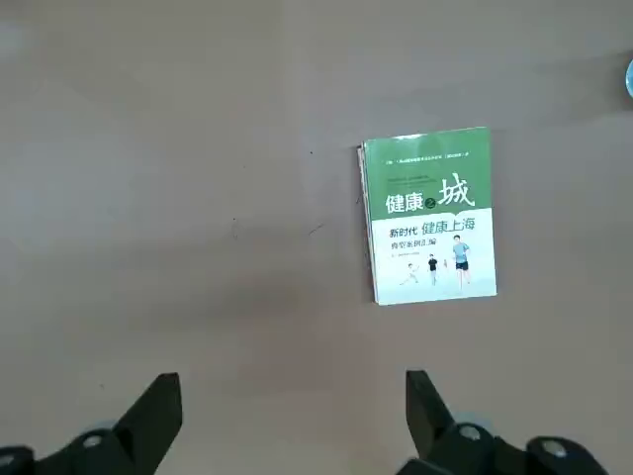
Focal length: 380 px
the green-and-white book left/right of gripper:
Right.
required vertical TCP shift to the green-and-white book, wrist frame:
Up by 6.8 cm.
